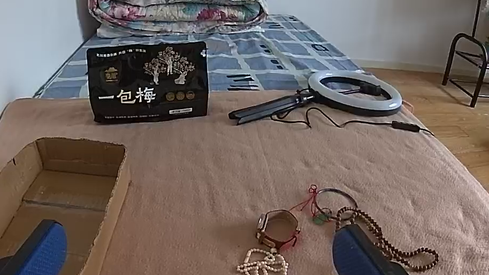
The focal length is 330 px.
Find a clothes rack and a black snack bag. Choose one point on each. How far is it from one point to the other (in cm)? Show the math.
Clothes rack: at (470, 58), depth ≈ 145.4 cm
Black snack bag: at (134, 82), depth ≈ 62.7 cm
Difference across the image ≈ 180.7 cm
Depth difference = 145.4 − 62.7 = 82.7 cm
Total distance = √(difference across the image² + depth difference²) = √(180.7² + 82.7²) = 198.7 cm
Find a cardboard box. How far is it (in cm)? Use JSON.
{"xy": [75, 183], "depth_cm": 48.0}
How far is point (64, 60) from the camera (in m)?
1.071
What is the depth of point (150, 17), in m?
1.234
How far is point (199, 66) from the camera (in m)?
0.641
